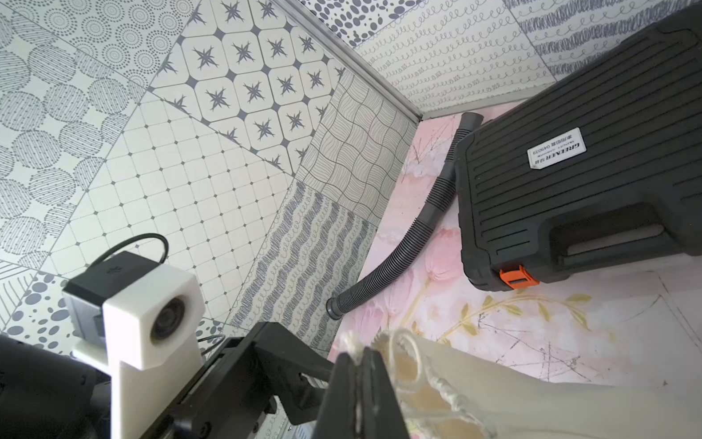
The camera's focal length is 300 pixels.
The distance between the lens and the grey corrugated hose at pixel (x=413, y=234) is 64 centimetres.
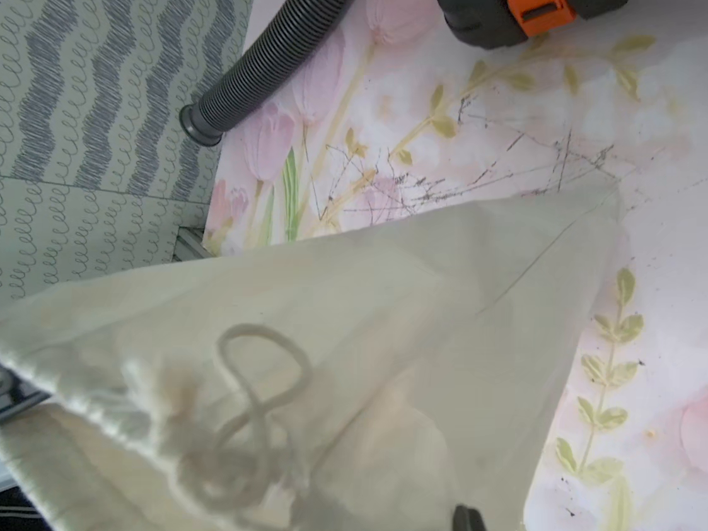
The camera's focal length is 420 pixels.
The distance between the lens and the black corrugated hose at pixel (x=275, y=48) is 51 centimetres.
